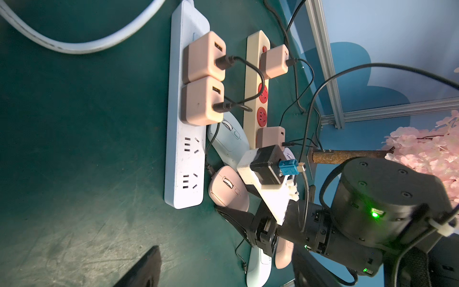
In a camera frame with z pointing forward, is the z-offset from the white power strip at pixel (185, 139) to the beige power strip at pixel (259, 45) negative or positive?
positive
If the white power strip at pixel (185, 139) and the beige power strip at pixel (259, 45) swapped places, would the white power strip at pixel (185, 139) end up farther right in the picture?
yes
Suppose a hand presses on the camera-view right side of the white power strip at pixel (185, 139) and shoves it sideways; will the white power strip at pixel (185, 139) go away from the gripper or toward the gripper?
away from the gripper
